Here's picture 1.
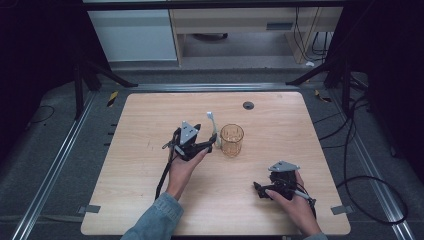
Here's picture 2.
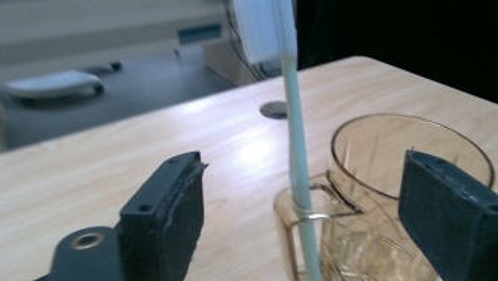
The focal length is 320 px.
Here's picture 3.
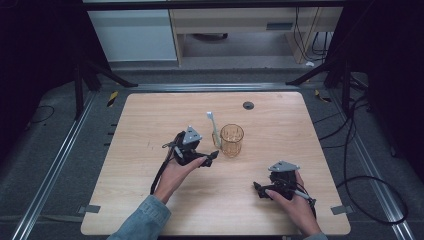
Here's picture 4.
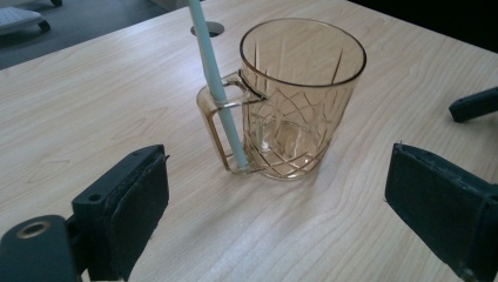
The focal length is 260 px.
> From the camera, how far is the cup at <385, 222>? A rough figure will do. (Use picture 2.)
It's 140 mm away.
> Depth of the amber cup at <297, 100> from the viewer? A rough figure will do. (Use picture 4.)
Roughly 141 mm from the viewpoint.
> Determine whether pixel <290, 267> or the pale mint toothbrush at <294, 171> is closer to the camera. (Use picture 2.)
The pale mint toothbrush at <294, 171> is nearer.
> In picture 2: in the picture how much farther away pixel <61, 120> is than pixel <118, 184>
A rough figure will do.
Pixel <61, 120> is farther by 1289 mm.
